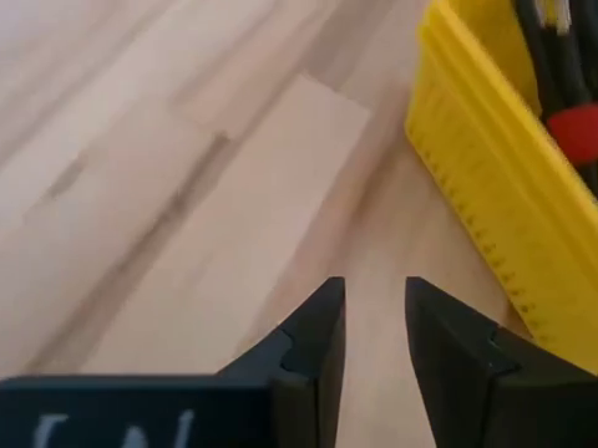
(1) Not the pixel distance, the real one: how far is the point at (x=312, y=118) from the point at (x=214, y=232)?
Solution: 2.8in
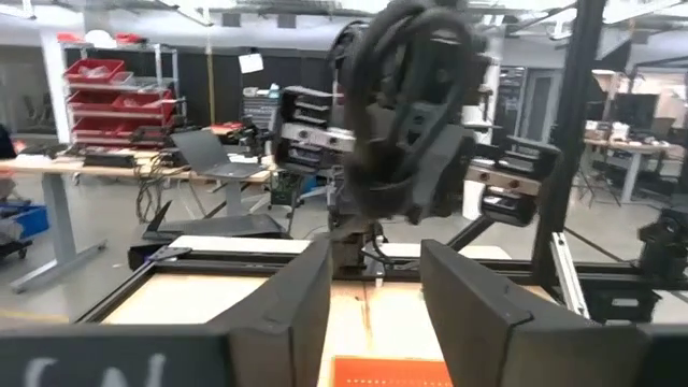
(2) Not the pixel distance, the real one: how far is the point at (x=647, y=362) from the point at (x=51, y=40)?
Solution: 235.6in
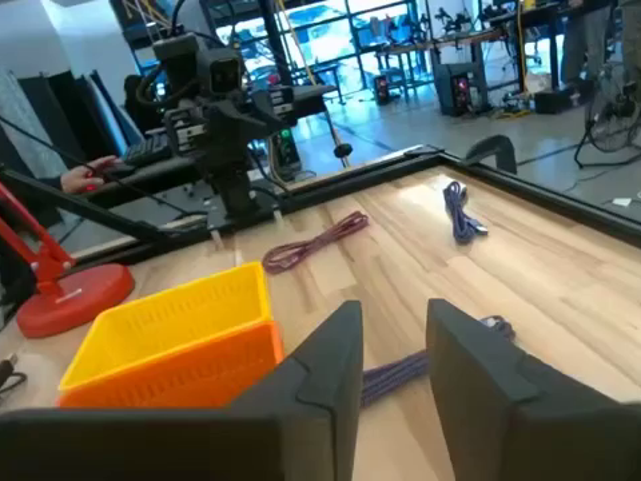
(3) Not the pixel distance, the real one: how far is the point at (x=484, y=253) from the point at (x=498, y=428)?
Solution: 16.6in
